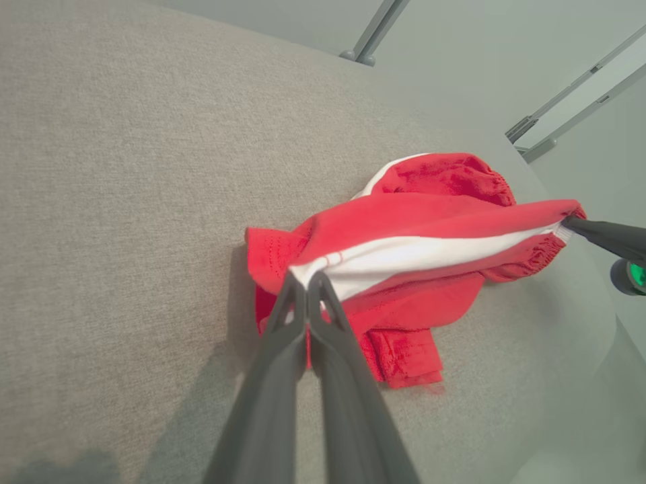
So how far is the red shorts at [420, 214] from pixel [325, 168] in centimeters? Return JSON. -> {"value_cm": 8.6}
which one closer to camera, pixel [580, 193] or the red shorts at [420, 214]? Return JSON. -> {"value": "red shorts at [420, 214]"}
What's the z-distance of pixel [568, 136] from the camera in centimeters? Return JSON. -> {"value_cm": 124.3}
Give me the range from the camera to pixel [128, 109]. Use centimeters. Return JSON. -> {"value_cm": 20.0}
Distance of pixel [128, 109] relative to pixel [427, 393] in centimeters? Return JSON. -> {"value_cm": 27.4}
